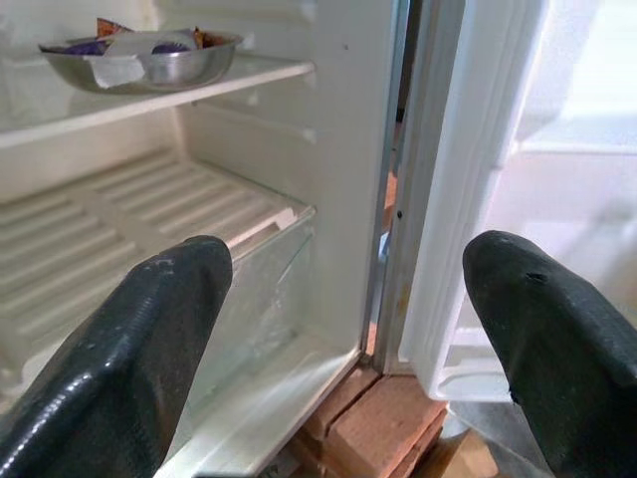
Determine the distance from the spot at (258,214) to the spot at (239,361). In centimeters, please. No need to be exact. 21
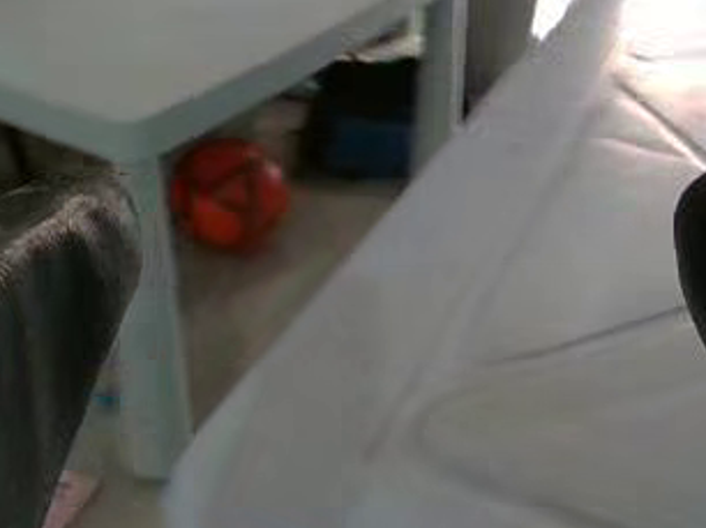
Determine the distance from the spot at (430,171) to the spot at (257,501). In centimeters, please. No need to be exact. 11
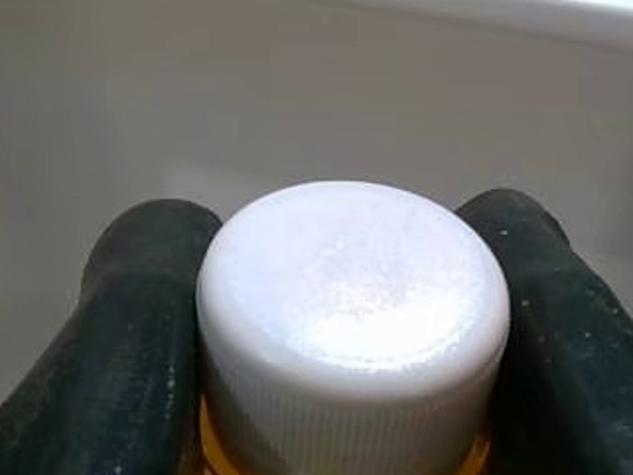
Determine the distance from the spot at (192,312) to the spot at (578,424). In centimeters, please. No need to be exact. 3
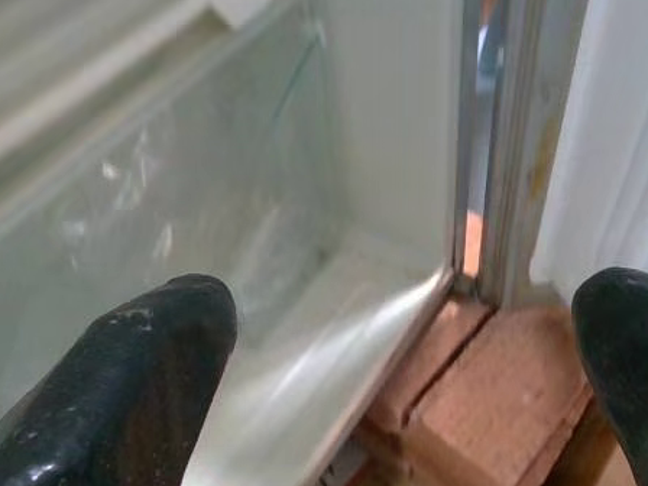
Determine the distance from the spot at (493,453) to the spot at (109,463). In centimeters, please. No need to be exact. 42
